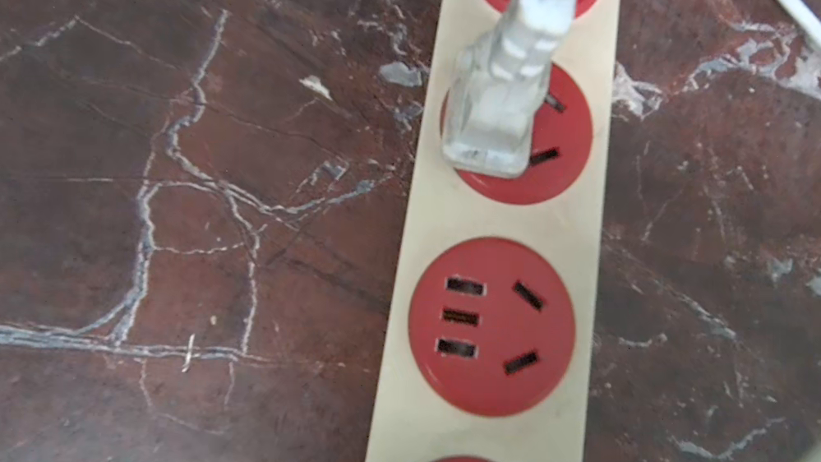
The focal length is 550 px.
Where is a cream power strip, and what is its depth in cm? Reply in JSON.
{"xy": [480, 404], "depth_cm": 12.3}
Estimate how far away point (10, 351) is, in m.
0.144
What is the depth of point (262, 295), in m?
0.155
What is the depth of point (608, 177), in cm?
17.7
